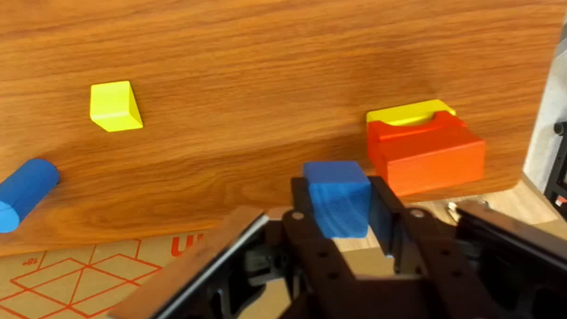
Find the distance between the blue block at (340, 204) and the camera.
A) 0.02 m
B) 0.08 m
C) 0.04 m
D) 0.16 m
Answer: D) 0.16 m
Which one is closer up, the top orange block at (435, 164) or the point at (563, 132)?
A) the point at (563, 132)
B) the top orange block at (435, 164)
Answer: B) the top orange block at (435, 164)
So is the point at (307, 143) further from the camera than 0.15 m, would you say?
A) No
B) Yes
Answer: B) Yes
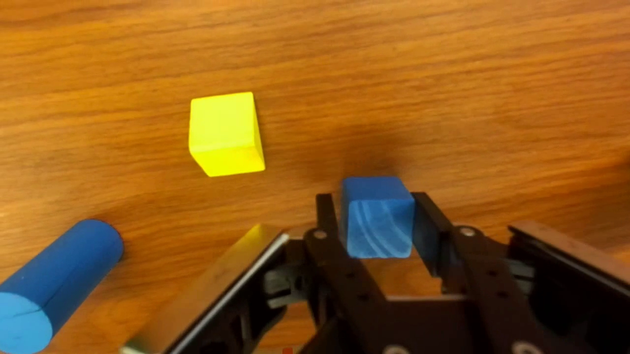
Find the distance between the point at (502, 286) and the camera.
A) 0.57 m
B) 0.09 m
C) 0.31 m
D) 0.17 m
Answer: B) 0.09 m
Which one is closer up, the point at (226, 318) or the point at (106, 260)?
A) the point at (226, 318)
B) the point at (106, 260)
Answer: A) the point at (226, 318)
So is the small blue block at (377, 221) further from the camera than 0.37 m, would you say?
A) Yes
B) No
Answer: B) No
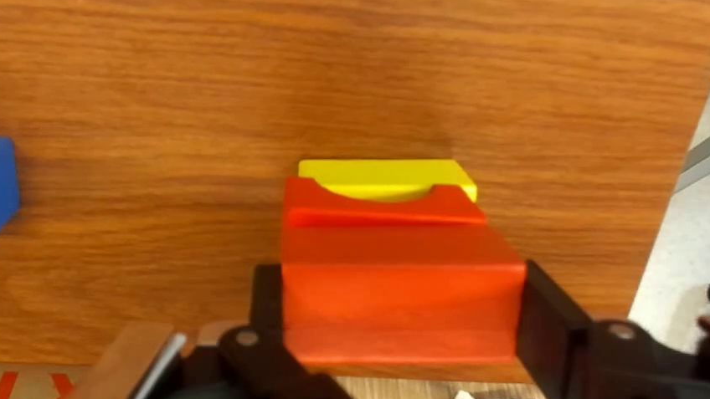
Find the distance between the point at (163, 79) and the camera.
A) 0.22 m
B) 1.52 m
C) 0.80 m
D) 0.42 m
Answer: A) 0.22 m
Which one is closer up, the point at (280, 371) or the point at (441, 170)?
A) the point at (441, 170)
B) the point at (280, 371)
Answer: B) the point at (280, 371)
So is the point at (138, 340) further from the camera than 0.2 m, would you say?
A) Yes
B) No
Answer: B) No
